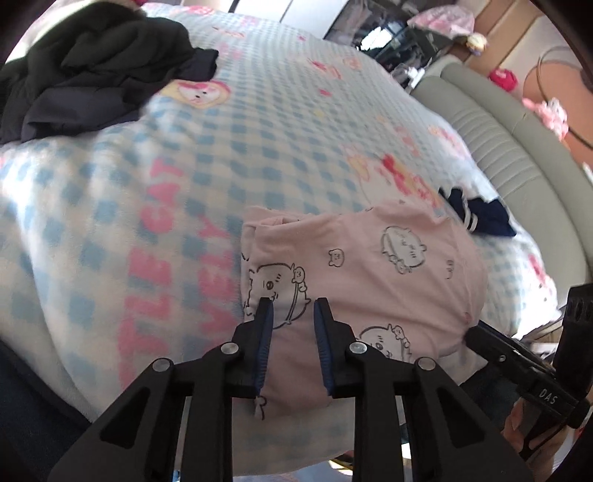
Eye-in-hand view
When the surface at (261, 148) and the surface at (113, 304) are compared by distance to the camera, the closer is the surface at (113, 304).
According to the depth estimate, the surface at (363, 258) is 14 cm from the camera.
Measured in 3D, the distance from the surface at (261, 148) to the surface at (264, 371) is 19 cm.
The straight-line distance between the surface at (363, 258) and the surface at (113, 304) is 14 cm.
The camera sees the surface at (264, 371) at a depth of 8 cm.
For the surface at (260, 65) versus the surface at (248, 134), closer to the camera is the surface at (248, 134).
